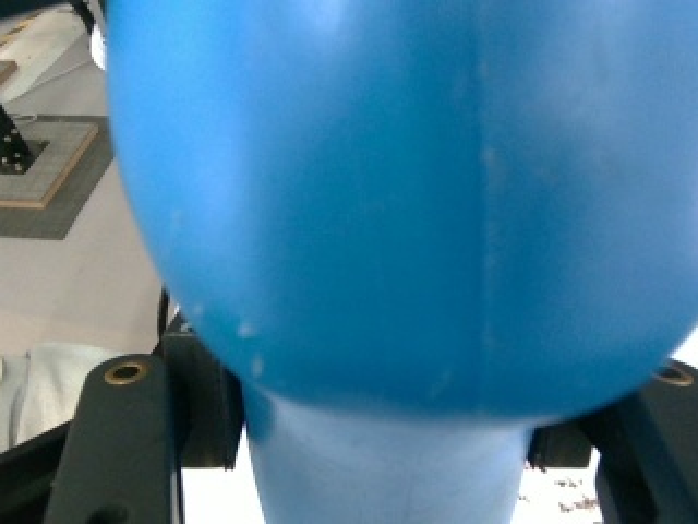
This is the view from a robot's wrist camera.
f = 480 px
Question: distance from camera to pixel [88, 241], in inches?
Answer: I'd say 48.4 inches.

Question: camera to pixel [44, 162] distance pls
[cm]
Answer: I'd estimate 139.0 centimeters.

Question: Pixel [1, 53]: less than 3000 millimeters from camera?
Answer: Yes

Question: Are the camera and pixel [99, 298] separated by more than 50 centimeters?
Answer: Yes

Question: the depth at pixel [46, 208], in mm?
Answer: It's roughly 1298 millimeters from the lens.

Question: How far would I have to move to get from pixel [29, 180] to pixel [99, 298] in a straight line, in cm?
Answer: roughly 51.9 centimeters

